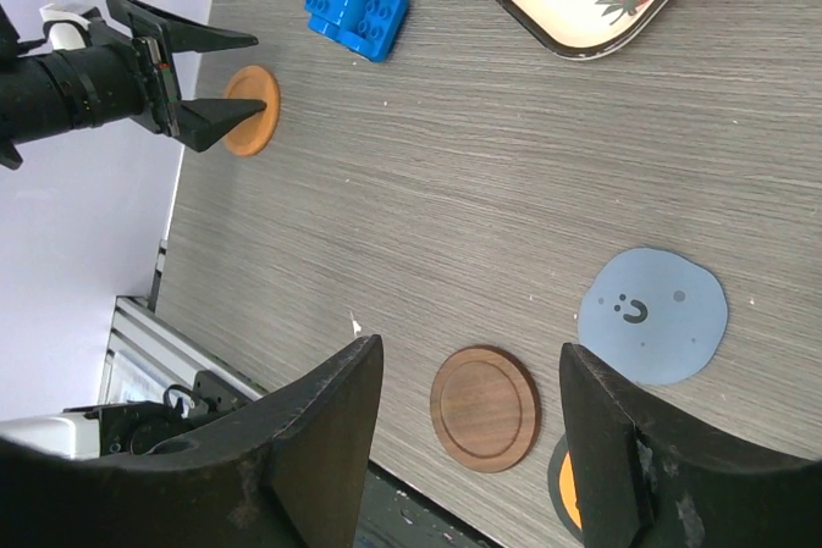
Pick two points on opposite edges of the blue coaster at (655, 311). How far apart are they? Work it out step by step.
True size ~ 8.2 cm
Opposite edges: (596, 279), (714, 354)
Size in the image = sqrt((714 - 596)**2 + (354 - 279)**2) = 140 px
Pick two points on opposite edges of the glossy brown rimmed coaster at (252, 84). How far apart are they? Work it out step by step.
True size ~ 9.1 cm
Opposite edges: (252, 66), (252, 155)
Size in the image = 155 - 66 = 89 px
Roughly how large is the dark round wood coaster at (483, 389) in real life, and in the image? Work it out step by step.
True size ~ 8.8 cm
Opposite edges: (484, 347), (484, 471)
Size in the image = 471 - 347 = 124 px
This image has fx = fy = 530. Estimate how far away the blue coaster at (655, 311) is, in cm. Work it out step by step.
Depth = focal length * true size / size in the image = 530 * 8.2 / 140 = 31.0 cm
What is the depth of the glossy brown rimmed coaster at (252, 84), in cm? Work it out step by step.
Depth = focal length * true size / size in the image = 530 * 9.1 / 89 = 54.2 cm
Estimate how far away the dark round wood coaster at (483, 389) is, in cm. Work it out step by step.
Depth = focal length * true size / size in the image = 530 * 8.8 / 124 = 37.6 cm
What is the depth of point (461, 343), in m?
0.394
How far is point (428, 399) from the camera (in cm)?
40.9
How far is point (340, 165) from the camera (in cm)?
46.5
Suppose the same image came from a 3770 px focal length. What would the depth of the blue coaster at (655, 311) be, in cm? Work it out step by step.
Depth = focal length * true size / size in the image = 3770 * 8.2 / 140 = 220.8 cm
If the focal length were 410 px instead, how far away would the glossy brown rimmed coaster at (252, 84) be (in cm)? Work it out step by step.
Depth = focal length * true size / size in the image = 410 * 9.1 / 89 = 41.9 cm
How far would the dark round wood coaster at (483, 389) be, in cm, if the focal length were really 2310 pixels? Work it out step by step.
Depth = focal length * true size / size in the image = 2310 * 8.8 / 124 = 163.9 cm
